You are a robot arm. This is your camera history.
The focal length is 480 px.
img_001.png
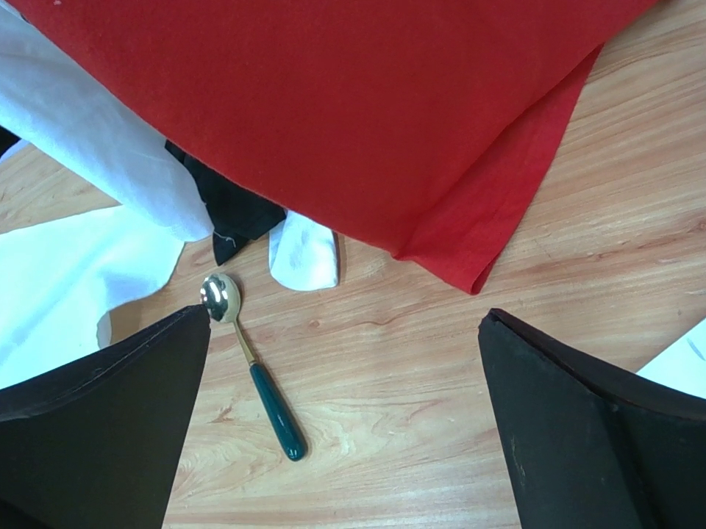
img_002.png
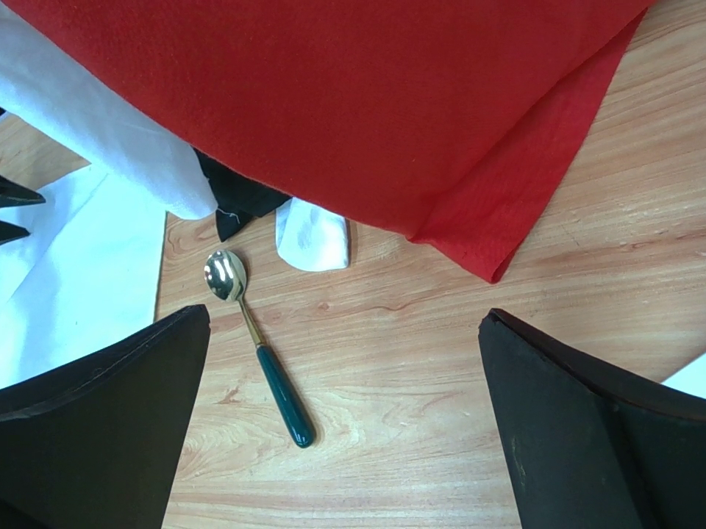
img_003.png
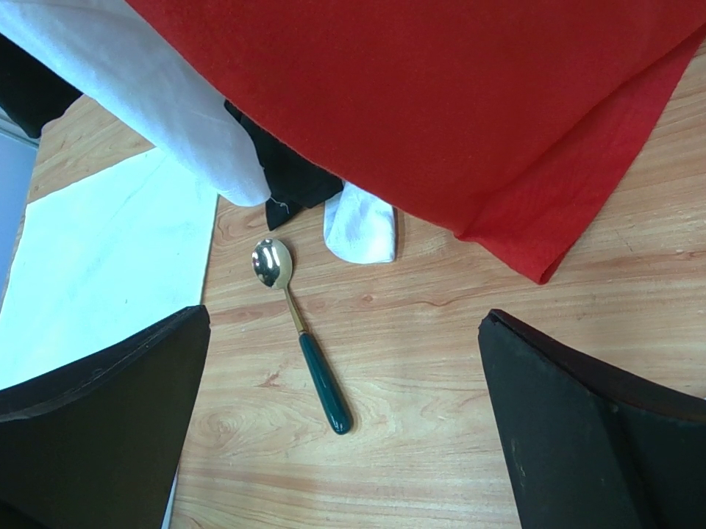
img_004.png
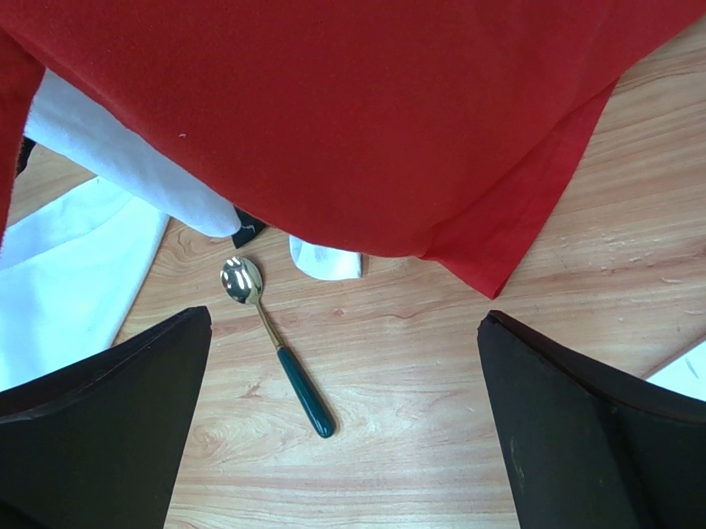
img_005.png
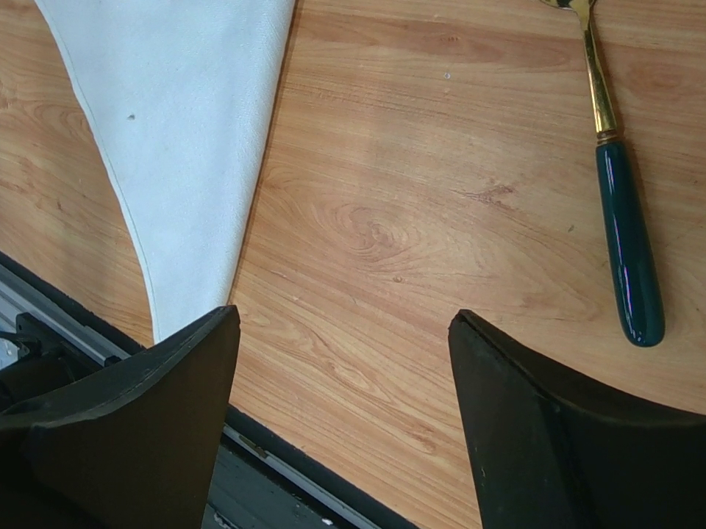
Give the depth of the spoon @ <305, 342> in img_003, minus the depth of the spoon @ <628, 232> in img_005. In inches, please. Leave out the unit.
7.6

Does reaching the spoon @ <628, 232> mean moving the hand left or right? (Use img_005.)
right

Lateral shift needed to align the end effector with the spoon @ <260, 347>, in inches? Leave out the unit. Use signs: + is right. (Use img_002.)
-2.6

